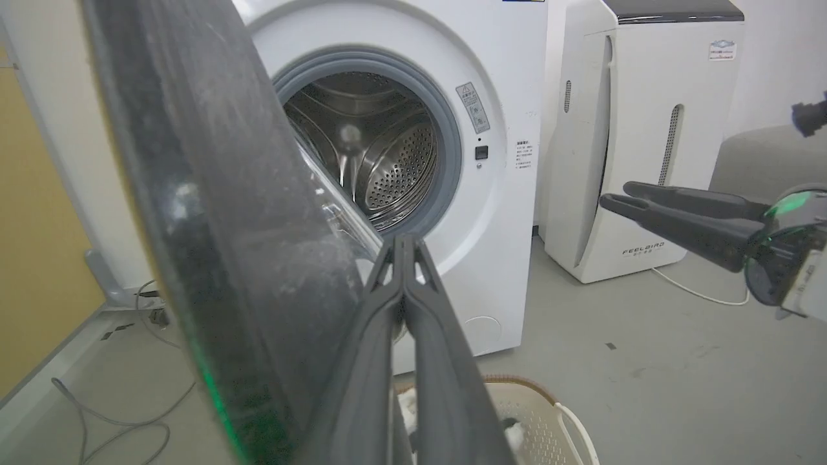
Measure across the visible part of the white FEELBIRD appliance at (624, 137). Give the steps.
Actual size: about 41.6 cm
Edges: (555, 128), (718, 150)
Apparent size = sqrt((718 - 555)^2 + (150 - 128)^2) = 164 px
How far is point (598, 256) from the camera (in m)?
0.884
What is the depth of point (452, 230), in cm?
58.1
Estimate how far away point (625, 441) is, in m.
0.535
